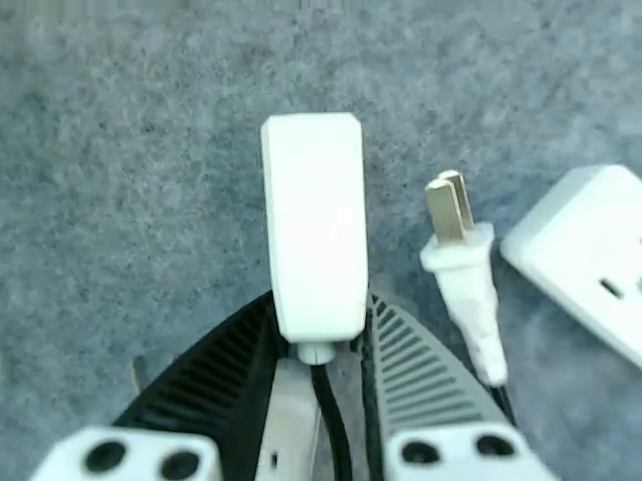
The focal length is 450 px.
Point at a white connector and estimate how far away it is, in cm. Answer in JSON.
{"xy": [313, 150], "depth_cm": 9.6}
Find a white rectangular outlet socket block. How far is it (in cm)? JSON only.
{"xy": [576, 245], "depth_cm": 8.7}
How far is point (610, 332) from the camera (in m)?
0.09
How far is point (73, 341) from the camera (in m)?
0.13
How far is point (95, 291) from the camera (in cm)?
12.7
